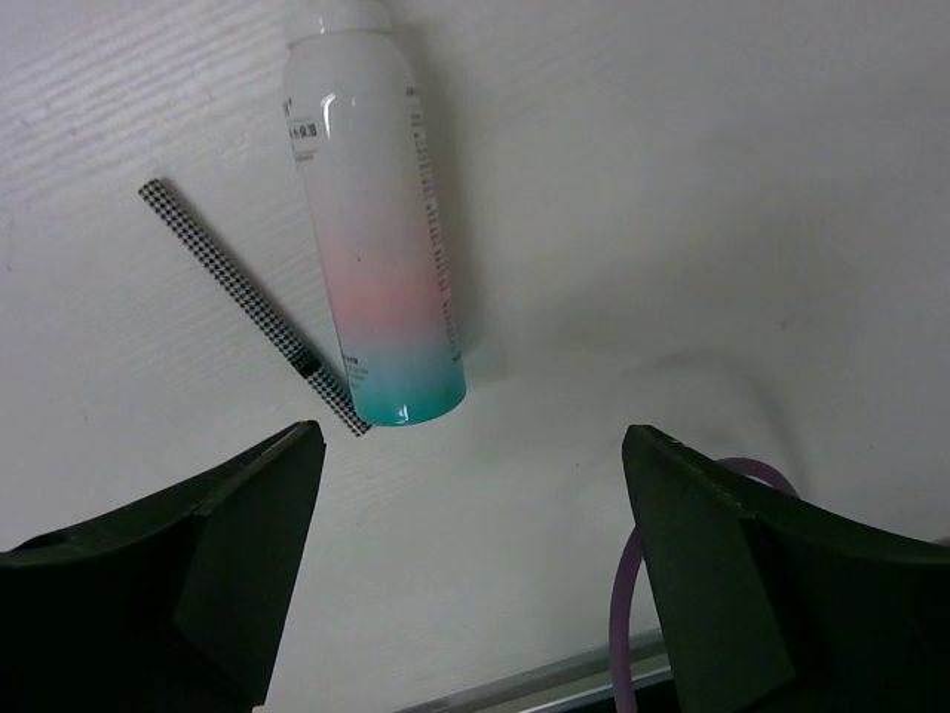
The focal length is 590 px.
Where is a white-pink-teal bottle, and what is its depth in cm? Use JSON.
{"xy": [351, 89], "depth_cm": 17.3}
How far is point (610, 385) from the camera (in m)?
0.25
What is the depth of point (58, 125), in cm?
21.1
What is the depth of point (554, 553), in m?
0.28
